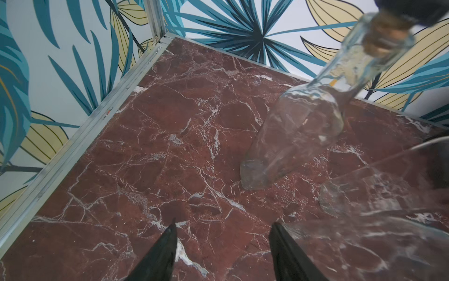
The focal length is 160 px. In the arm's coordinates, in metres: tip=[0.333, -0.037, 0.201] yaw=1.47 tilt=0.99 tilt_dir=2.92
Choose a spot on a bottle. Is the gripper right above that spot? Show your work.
Bottle: pixel (301, 128)
Spot straight below the gripper: (203, 232)
Error right in the image ≈ 0.063 m
Error up in the image ≈ 0.069 m
Image right, in the arm's axes = (cos(yaw), sin(yaw)) = (cos(1.47), sin(1.47)) = (0.101, 0.995)
Image up, in the arm's axes = (-sin(yaw), cos(yaw)) = (-0.995, 0.101)
Move = error right × image right + error up × image up = 0.063 × (0.101, 0.995) + 0.069 × (-0.995, 0.101) = (-0.062, 0.070) m
Target = tip + move = (0.333, -0.037) + (-0.062, 0.070) = (0.271, 0.033) m
Distance to move = √((-0.062)² + 0.070²) = 0.094 m
Lined up (within 0.02 m)? 0.094 ≥ 0.02, so no
